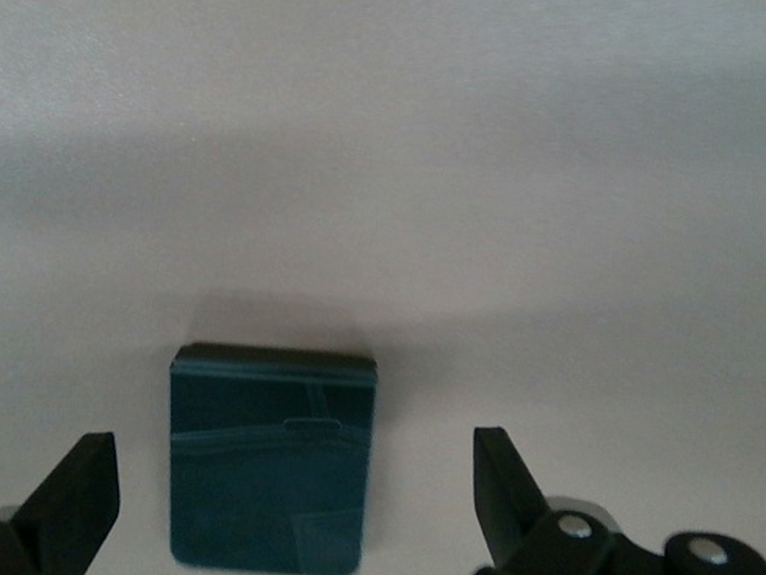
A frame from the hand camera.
How far is the phone located at <273, 461> from my fingertips? Roughly is fine.
=> About 53 millimeters
